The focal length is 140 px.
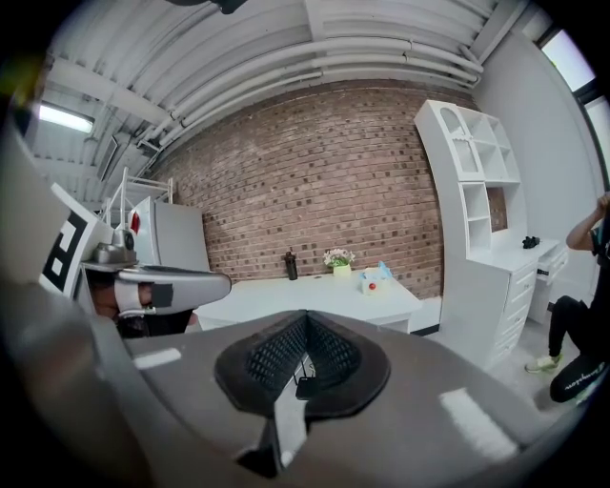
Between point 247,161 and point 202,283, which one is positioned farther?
point 247,161

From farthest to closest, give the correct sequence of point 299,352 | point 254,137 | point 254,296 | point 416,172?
point 254,137, point 416,172, point 254,296, point 299,352

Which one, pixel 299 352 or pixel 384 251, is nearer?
pixel 299 352

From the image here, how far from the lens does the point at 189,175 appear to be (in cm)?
127.3

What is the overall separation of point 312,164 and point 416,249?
1062 mm

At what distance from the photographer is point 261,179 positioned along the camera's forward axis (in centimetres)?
112.8

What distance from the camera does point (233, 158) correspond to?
116.1 centimetres

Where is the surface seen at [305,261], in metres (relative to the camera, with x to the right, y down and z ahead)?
(-0.022, 0.167, 1.122)

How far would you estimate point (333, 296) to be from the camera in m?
0.687

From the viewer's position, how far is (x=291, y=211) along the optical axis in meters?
1.109

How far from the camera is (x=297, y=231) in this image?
1.114 metres

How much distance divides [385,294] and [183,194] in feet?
6.806

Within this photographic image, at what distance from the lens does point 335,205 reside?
3.443ft

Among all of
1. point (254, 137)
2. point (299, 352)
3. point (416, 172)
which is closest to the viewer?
point (299, 352)

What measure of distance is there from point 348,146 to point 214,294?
4.099 feet

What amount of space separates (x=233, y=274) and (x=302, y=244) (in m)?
0.733

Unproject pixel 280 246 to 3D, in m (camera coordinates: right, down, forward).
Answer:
(-0.223, 0.047, 1.146)

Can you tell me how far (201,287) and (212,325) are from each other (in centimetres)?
75.7

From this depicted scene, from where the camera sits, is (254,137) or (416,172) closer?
(416,172)

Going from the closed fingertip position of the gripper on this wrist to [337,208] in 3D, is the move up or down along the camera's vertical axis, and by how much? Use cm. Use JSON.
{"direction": "up", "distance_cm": 29.6}

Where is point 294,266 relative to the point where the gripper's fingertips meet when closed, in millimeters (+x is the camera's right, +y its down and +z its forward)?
(-92, 139, 946)

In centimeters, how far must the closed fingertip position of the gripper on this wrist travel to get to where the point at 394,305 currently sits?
55.6

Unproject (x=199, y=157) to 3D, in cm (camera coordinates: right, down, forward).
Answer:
(-120.2, -91.8, 123.3)

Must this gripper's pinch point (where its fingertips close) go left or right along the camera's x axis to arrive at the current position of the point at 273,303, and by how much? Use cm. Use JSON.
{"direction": "left", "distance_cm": 17.9}

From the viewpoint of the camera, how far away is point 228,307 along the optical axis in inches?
27.85

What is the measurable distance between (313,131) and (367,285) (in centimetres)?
121.2

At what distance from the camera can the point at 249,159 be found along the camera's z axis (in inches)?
44.63
